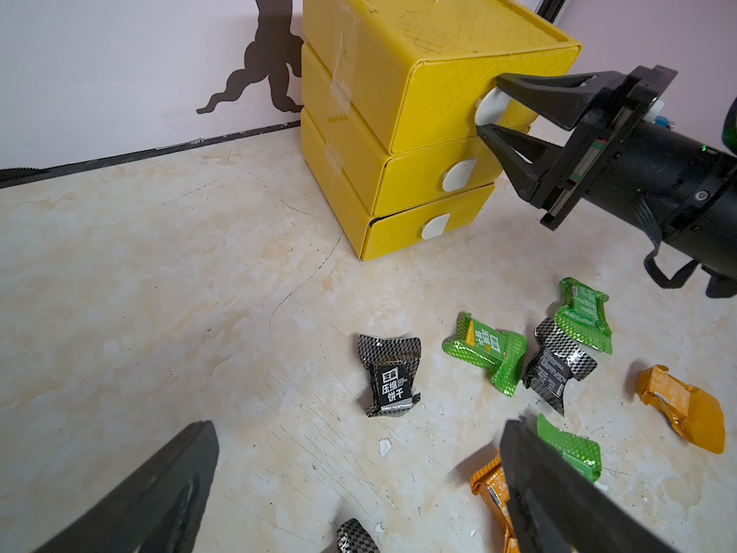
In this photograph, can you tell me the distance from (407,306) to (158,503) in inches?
12.31

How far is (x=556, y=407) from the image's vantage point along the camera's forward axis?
33.4 centimetres

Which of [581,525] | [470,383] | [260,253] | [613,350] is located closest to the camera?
[581,525]

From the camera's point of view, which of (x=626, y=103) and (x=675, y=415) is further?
(x=675, y=415)

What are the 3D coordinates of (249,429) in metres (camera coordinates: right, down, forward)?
(-0.105, 0.125, 0.272)

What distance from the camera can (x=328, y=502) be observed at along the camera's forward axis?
259 mm

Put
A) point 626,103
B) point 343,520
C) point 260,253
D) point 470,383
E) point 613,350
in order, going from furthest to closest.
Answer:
point 613,350 > point 260,253 > point 470,383 > point 343,520 > point 626,103

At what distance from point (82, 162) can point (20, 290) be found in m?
0.198

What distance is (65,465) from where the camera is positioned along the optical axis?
233 mm

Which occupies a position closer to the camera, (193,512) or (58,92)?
(193,512)

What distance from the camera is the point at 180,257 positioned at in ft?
1.110

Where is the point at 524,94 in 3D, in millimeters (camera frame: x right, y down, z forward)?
(114, -126, 229)

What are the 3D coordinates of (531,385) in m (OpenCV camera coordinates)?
(0.171, 0.107, 0.341)

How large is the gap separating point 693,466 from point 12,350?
66.3 cm

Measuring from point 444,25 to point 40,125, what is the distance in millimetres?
479

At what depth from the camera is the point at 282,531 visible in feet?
0.797

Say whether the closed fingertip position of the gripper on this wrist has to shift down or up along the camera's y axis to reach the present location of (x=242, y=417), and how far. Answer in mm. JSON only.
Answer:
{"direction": "down", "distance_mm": 71}

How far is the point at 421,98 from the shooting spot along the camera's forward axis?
0.751 ft

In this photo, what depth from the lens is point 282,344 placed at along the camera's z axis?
31.5 cm

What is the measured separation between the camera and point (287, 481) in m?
0.259

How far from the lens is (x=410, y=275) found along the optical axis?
1.286 feet

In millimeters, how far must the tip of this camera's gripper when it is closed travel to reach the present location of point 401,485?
219

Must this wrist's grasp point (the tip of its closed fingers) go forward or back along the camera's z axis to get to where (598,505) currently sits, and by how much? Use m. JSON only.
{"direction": "back", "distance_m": 0.029}

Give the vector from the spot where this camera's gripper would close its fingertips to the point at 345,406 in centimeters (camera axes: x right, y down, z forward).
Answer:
(-1.7, 6.9, 20.1)

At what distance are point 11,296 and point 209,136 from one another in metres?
0.310

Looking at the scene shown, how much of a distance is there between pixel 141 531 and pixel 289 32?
54.7 centimetres

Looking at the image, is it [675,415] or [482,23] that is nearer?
[482,23]
